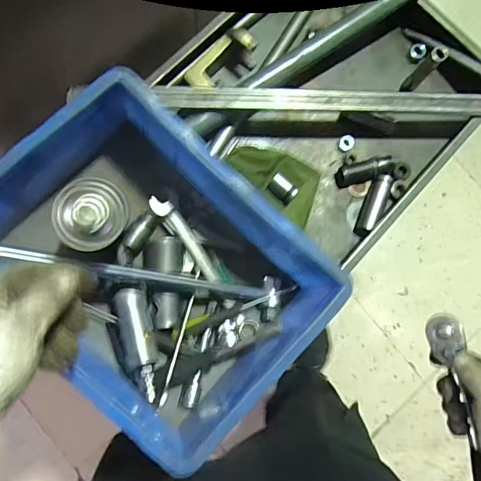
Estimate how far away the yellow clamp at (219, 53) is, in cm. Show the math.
Opposite edges: (188, 85), (247, 30)
True size ≈ 11.0 cm
Apparent size = √((247 − 188)² + (85 − 30)²) = 81 px
Focal length ≈ 440 px
Depth = focal length × true size ÷ apparent size = 440 × 11.0 ÷ 81 = 59.8 cm
